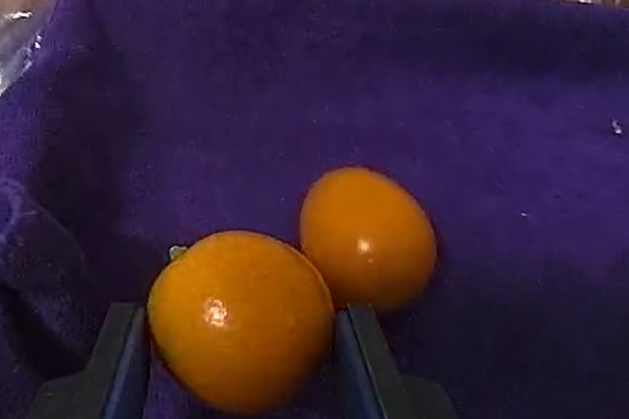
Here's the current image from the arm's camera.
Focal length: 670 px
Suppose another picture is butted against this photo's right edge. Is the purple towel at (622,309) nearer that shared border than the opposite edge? yes
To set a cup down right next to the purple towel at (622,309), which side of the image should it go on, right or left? right
